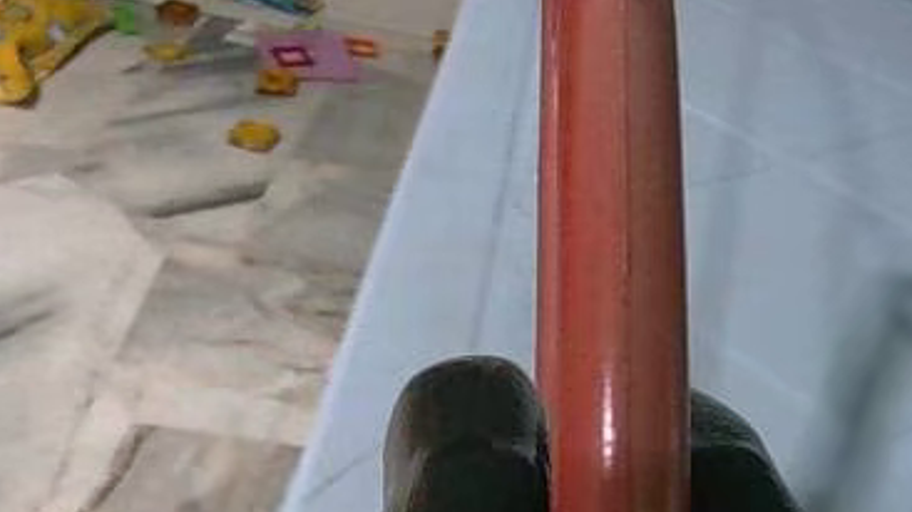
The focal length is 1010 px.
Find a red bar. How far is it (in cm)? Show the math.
Position in the image: (615, 249)
Endpoints: (535, 346), (686, 348)
Apparent span = √((686 − 535)² + (348 − 346)²) = 151 px
True span ≈ 1.1 cm
Depth = focal length × true span ÷ apparent span = 1010 × 1.1 ÷ 151 = 7.4 cm
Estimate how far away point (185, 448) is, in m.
1.118
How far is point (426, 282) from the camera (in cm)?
26.4
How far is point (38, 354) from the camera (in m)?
1.196
